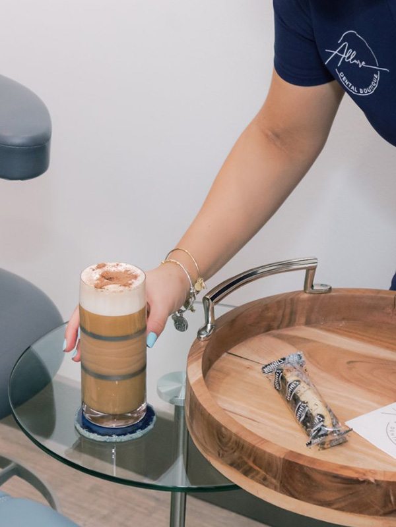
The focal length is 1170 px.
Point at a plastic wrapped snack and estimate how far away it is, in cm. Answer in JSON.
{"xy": [305, 401], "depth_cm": 102.8}
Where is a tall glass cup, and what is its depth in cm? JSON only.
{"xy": [113, 343], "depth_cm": 104.5}
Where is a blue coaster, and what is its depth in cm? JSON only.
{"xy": [113, 431], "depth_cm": 108.2}
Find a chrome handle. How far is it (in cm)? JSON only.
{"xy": [251, 278], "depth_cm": 115.6}
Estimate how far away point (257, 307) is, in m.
1.17
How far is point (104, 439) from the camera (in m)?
1.08
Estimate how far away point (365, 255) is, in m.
1.58
